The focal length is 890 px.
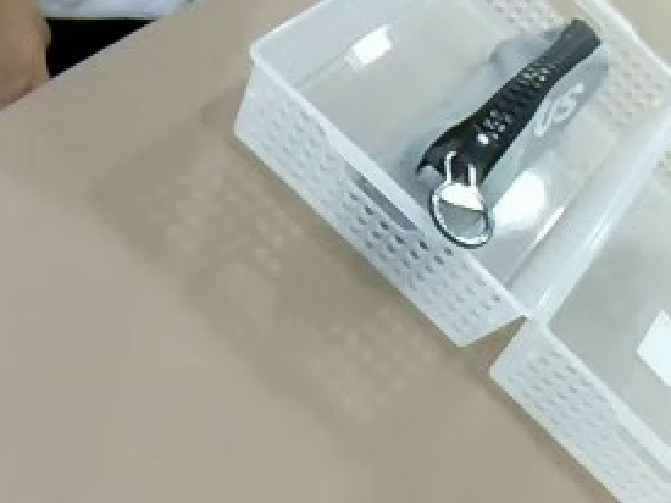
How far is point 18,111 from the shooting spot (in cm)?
48.4

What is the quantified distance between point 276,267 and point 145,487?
14.9 centimetres

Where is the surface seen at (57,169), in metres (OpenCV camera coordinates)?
(-0.155, -0.046, 0.475)

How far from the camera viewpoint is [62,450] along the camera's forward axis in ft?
1.329

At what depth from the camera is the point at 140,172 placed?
495 millimetres

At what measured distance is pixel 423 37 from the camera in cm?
63.9

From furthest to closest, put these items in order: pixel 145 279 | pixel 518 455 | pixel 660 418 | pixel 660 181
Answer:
pixel 660 181 → pixel 660 418 → pixel 518 455 → pixel 145 279

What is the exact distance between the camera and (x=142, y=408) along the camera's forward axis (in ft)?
1.415

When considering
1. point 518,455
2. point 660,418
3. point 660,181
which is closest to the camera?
point 518,455

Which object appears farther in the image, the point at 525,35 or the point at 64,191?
the point at 525,35

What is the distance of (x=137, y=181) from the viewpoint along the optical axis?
0.492m

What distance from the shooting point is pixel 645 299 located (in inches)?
23.87

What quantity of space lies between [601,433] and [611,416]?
0.84 inches

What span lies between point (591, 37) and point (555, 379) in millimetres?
245

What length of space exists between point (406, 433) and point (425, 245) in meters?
0.105

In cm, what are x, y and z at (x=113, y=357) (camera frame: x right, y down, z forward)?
(-11.3, 5.3, 43.8)

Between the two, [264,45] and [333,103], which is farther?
[333,103]

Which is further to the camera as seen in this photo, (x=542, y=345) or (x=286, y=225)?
(x=286, y=225)

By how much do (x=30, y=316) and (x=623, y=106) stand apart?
1.538 ft

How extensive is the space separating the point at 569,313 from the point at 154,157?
0.284 meters

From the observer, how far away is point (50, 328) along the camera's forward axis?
1.417ft

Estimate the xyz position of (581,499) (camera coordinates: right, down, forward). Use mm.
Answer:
(149, 149, 506)

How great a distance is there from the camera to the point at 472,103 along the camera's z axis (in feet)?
2.030
